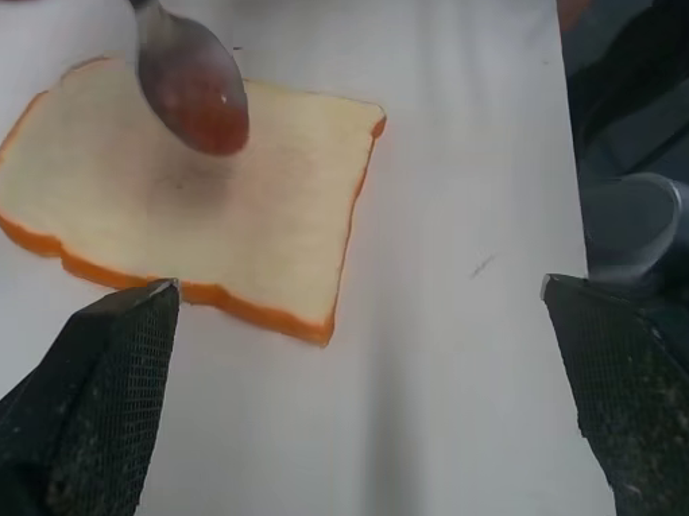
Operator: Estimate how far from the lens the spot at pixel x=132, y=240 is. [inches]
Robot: 7.1 in
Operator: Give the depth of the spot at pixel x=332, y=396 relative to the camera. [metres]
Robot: 0.172 m
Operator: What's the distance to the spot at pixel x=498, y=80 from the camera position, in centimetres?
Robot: 26.2 cm
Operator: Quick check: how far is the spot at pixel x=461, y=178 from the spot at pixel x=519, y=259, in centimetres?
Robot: 4.2 cm
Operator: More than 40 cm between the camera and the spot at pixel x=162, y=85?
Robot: no
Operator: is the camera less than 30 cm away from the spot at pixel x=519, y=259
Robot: yes
